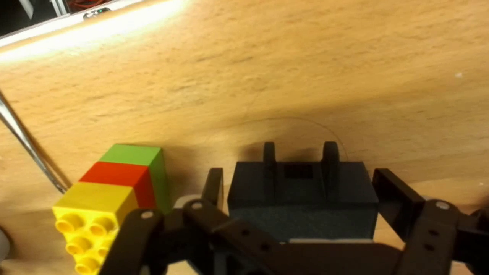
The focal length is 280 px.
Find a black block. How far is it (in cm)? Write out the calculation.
Position in the image: (304, 199)
Edges: (229, 192), (374, 190)
Size in pixels = √((374 − 229)² + (192 − 190)²) = 145 px
Real size ≈ 7.0 cm
Depth = focal length × real size ÷ size in pixels = 280 × 7.0 ÷ 145 = 13.5 cm
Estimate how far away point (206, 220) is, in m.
0.105
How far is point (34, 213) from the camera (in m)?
0.229
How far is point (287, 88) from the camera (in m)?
0.149
